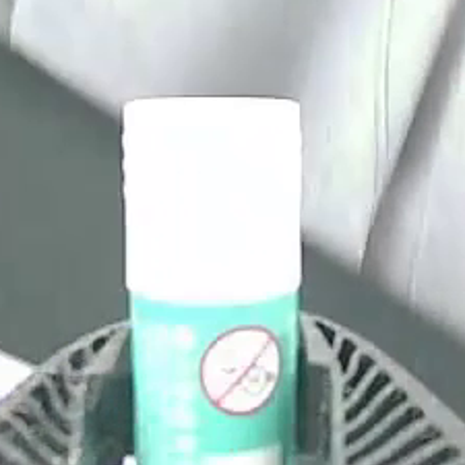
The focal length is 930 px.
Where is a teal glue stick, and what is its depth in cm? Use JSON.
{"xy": [211, 166], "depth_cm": 11.4}
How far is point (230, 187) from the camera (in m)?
0.12
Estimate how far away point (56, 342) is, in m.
0.41
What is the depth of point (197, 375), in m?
0.12
